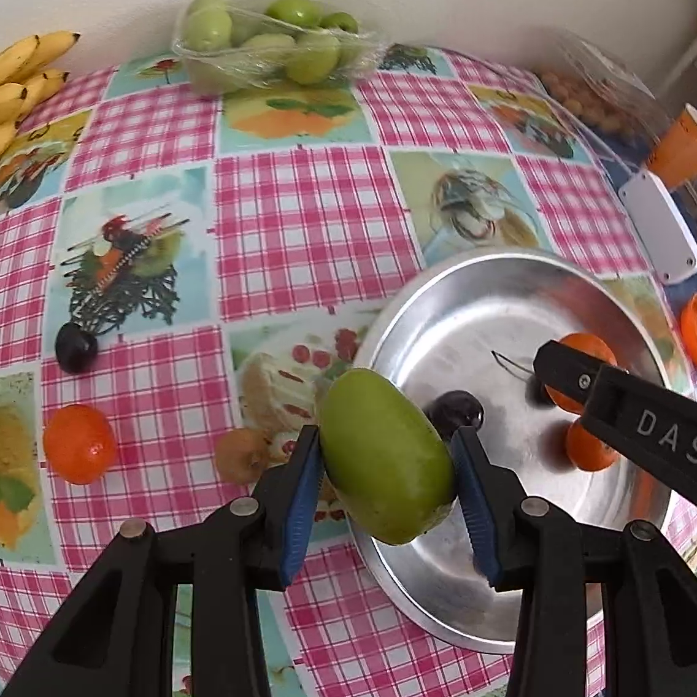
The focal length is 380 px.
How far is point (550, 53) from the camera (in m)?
0.36
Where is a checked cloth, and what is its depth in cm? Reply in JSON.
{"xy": [300, 213], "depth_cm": 22.4}
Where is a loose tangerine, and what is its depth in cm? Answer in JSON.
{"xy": [79, 442], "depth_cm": 12.5}
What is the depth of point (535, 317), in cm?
23.7
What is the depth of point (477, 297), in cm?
22.2
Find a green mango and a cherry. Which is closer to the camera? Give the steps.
Green mango: at (383, 456), depth ~ 9.7 cm
Cherry: at (75, 346), depth ~ 14.8 cm
Depths: 9.7 < 14.8
Closer to the camera: green mango
